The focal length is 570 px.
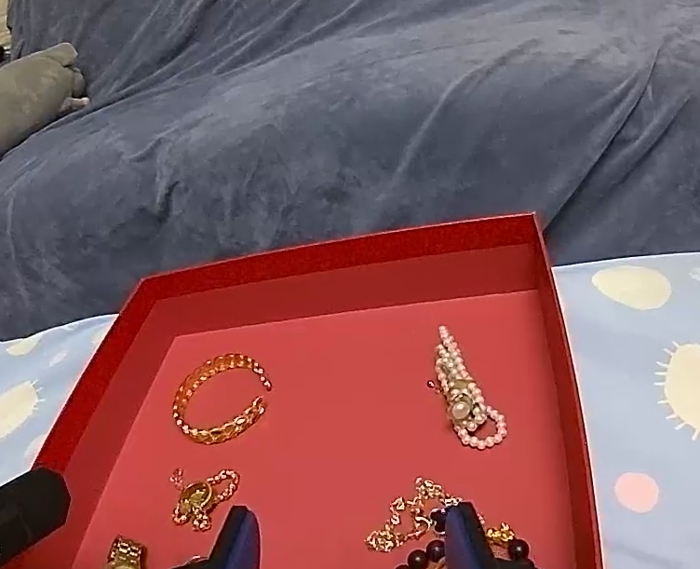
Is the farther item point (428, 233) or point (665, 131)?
point (665, 131)

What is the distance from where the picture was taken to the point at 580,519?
17.4 cm

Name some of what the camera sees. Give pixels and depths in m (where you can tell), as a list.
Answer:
- red tray (573,416): 0.187 m
- gold cuff bracelet (222,398)
- gold pendant chain (201,495)
- tangled gold necklace (410,519)

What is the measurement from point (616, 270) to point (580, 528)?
0.195m

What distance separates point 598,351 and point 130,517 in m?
0.252

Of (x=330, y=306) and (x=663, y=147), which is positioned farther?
(x=663, y=147)

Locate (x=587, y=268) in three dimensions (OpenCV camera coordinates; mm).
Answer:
(145, -13, 330)

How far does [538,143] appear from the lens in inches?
27.01

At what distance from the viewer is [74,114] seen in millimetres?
1119

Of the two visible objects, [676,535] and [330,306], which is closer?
[676,535]

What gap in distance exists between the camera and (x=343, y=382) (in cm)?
29.5

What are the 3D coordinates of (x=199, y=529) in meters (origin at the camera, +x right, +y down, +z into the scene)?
(-0.070, 0.110, 0.239)

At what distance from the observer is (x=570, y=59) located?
2.242 ft

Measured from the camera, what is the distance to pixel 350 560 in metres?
0.211

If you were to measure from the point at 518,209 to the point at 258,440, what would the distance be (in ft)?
1.771

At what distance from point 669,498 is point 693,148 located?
605 mm

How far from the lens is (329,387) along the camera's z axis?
0.964ft

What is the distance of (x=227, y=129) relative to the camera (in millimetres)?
788
